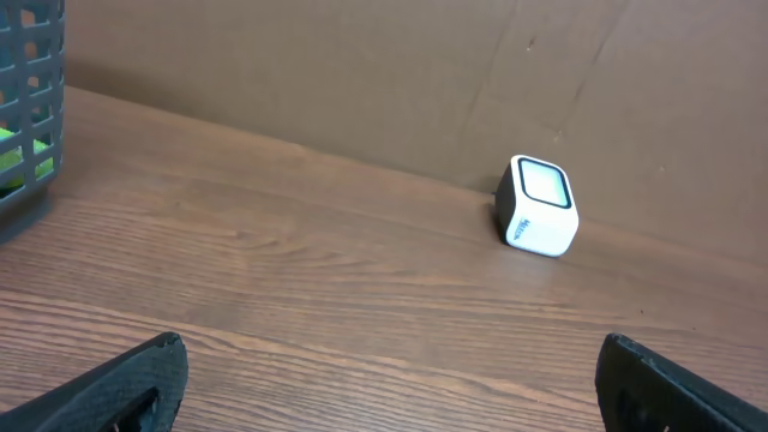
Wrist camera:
Query: State whether the basket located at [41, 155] appears left or right of the gripper.
Options: right | left
Result: left
Query: If the end effector travels 10 cm straight along where it's pointed, does it stop short of the basket?
Options: Yes | No
Result: Yes
